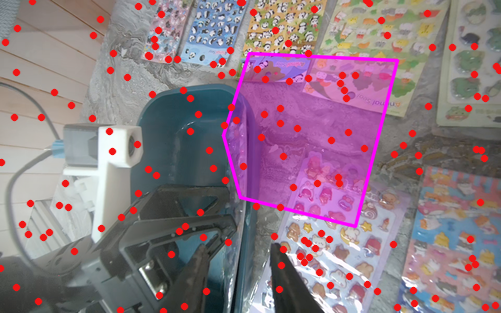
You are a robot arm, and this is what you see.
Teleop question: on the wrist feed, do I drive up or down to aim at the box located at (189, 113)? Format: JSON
{"estimate": "up"}

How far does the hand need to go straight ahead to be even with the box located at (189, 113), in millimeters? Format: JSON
{"estimate_mm": 185}

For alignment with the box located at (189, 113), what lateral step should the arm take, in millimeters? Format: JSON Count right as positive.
{"right_mm": -75}

